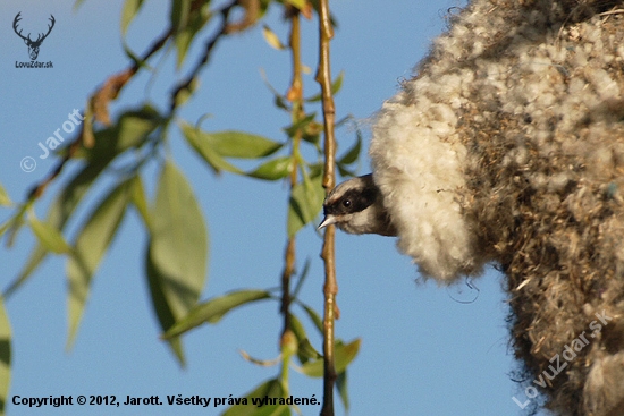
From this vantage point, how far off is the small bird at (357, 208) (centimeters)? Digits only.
40.7
